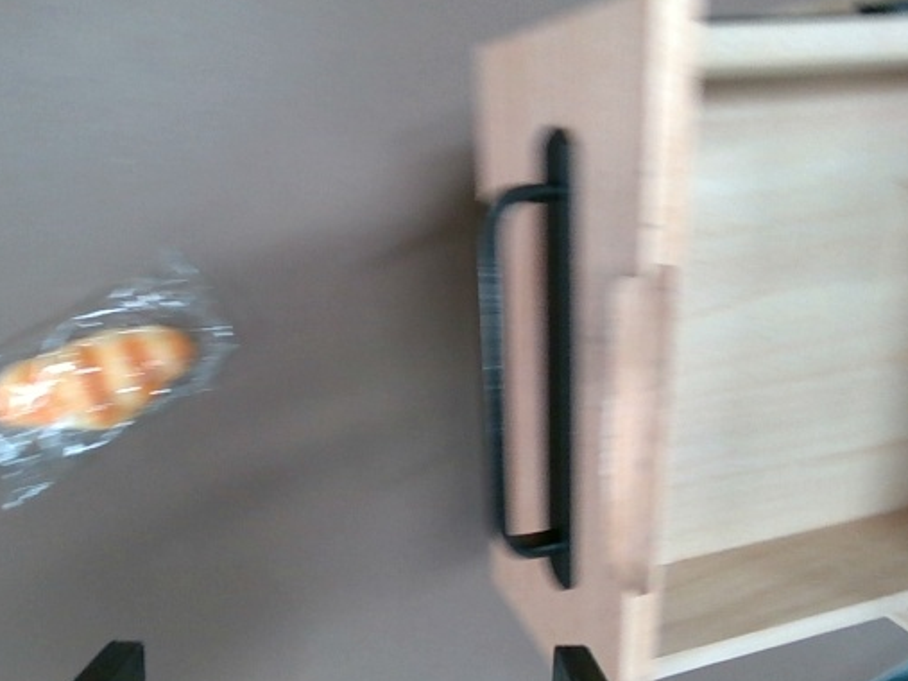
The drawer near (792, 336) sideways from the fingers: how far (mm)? right: 246 mm
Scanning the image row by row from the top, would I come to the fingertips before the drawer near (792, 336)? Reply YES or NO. NO
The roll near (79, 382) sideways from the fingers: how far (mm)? left: 199 mm
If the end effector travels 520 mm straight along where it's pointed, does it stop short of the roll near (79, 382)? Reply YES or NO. NO
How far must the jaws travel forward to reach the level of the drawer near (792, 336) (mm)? 251 mm
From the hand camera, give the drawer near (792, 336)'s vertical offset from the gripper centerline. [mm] up: 48 mm
